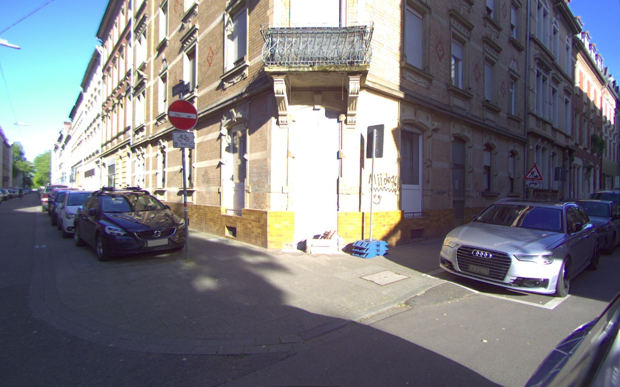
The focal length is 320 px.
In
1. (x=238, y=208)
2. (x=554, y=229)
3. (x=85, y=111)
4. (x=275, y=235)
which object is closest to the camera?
(x=554, y=229)

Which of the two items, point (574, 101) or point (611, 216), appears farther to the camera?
point (574, 101)

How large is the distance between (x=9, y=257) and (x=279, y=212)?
6.25 meters

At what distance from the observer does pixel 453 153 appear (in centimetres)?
1090

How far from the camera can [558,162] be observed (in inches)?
781

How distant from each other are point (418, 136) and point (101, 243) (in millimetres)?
9010

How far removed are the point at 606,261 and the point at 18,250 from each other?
1448 centimetres

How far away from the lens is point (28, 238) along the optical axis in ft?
33.6

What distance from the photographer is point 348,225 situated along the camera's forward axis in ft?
25.7

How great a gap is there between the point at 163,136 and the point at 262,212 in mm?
9322

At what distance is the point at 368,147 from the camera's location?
764 cm

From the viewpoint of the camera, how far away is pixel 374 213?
7970 mm

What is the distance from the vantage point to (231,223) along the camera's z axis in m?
9.52

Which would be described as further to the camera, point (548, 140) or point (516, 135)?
point (548, 140)

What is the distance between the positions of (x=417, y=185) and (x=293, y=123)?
443 cm

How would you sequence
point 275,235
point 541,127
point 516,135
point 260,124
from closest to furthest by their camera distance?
1. point 275,235
2. point 260,124
3. point 516,135
4. point 541,127

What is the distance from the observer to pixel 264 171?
8330mm

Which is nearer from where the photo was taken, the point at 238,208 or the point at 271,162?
the point at 271,162

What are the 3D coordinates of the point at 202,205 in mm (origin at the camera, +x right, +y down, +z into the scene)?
(-3604, 530, 11227)

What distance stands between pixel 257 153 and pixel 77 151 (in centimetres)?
4982

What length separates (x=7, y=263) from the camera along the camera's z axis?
668cm

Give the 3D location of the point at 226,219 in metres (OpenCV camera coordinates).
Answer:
(-2.45, 0.87, 9.84)

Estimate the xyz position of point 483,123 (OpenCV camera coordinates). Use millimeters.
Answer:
(6701, -2414, 12059)
